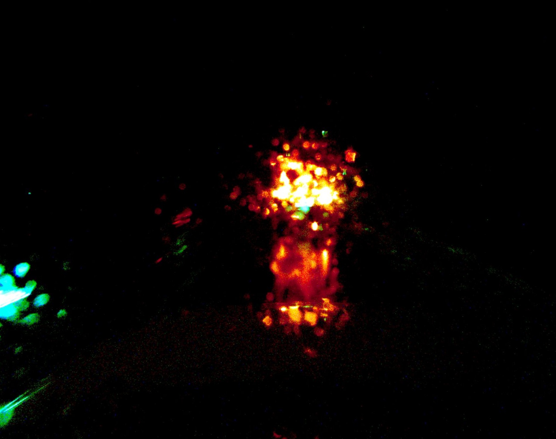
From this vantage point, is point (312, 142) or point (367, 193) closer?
point (367, 193)

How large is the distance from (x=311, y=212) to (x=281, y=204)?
1002mm

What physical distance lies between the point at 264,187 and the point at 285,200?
37.3 m

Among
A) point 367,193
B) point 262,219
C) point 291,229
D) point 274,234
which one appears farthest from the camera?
point 367,193

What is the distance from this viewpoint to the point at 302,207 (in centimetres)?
1068

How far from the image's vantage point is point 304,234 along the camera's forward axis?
1073cm

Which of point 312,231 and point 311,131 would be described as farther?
point 311,131

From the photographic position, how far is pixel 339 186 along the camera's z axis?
37.9 metres

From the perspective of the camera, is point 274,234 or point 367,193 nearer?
point 274,234

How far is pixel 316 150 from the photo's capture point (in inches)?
2356

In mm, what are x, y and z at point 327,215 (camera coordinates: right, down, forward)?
(1595, -118, 10881)

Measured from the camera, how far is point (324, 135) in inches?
2333

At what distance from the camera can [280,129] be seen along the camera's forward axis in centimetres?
6094

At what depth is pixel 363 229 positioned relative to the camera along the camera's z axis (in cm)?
915

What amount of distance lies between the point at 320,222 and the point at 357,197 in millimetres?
10387

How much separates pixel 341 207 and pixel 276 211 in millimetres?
5197

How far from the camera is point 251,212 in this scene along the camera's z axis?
48.4 feet

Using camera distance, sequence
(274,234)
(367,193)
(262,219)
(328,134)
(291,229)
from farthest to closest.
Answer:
1. (328,134)
2. (367,193)
3. (262,219)
4. (291,229)
5. (274,234)

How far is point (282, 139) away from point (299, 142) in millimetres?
3242

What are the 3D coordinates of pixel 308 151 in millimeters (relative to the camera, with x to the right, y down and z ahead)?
(5525, -12155, 60311)

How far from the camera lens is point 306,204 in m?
10.7

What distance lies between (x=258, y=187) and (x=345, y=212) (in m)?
34.9

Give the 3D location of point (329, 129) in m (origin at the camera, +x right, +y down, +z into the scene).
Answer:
(9.19, -15.82, 58.88)
